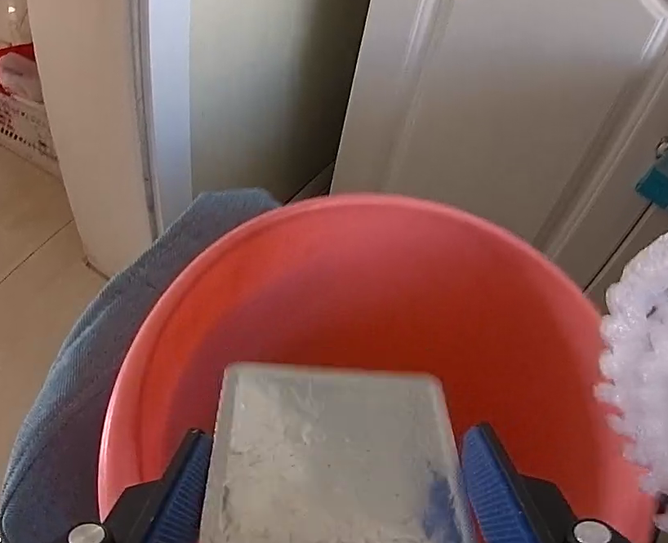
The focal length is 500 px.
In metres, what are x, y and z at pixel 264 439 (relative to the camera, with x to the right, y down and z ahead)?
(-0.017, 0.042, 0.118)

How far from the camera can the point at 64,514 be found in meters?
0.17

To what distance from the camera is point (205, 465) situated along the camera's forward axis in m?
0.11

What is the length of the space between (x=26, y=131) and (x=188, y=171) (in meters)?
0.64

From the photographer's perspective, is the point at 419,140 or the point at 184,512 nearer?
the point at 184,512

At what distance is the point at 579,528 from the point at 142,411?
0.13 m

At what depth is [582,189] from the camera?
1.783 ft

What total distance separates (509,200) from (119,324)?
1.748ft

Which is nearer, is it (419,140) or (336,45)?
(419,140)

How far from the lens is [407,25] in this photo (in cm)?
53.3

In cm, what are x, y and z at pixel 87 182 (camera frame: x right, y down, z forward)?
(-32.4, -12.2, 59.7)

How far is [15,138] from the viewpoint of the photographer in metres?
0.92

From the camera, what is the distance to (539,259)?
0.22 metres

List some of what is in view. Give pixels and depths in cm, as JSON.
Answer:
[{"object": "square foil tray", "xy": [336, 478], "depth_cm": 11.3}, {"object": "red bucket", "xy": [348, 299], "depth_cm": 26.7}, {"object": "white cabinet door", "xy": [519, 62], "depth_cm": 49.1}, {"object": "blue-grey cloth", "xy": [86, 364], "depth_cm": 19.0}]

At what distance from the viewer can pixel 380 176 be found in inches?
27.76

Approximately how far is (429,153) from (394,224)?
433 millimetres

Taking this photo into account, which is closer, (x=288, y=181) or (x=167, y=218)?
(x=167, y=218)

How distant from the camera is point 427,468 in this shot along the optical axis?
119mm
